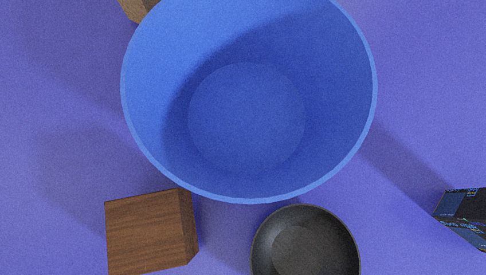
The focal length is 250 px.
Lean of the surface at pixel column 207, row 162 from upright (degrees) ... 20
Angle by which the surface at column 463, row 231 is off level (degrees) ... 90
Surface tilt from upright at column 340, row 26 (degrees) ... 10
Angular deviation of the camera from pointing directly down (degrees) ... 14
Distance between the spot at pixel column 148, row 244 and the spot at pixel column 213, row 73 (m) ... 0.20
